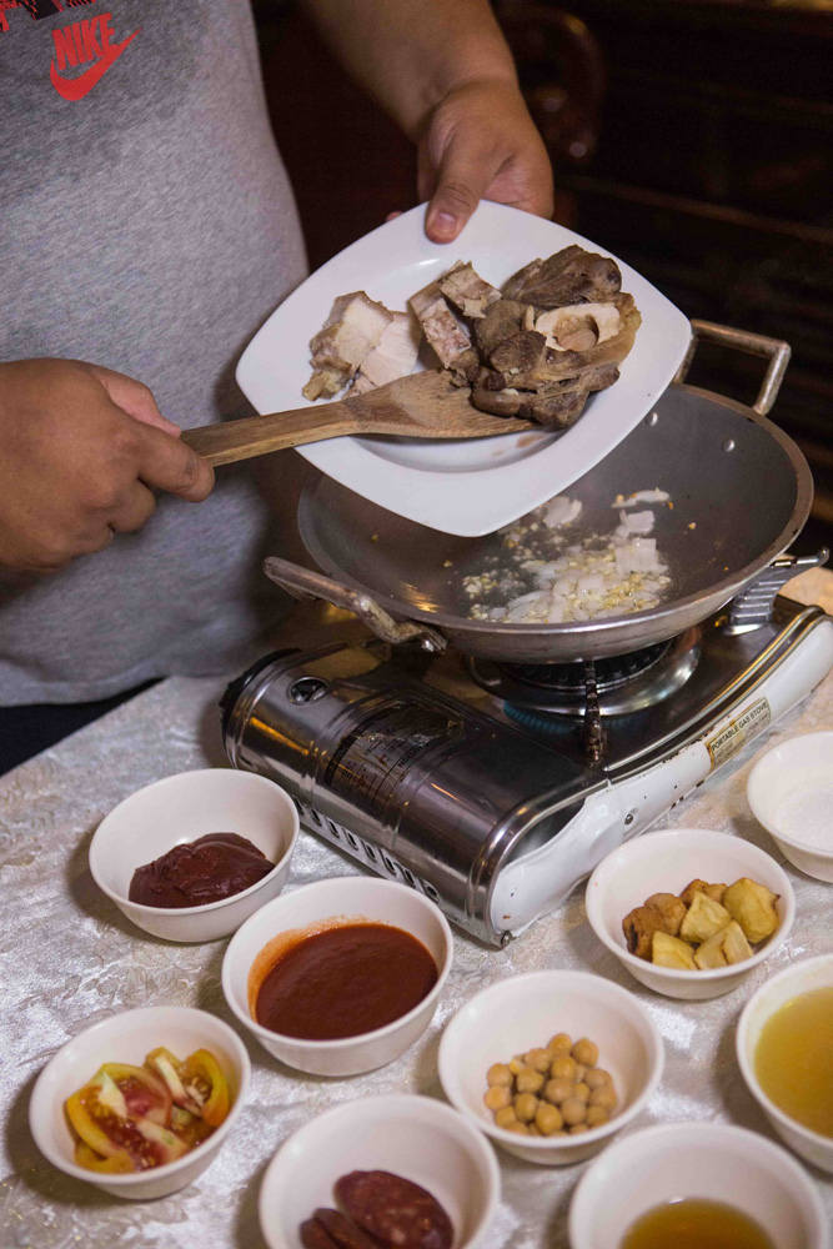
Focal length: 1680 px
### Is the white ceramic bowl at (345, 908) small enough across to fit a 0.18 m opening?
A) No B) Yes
B)

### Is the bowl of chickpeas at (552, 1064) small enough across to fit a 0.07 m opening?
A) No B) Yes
A)

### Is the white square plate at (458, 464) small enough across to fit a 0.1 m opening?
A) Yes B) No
B)

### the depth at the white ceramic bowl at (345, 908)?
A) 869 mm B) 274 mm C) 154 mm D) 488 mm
A)

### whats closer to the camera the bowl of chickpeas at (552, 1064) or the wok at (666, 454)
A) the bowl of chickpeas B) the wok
A)

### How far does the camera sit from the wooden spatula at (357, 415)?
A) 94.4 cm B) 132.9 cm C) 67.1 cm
A)

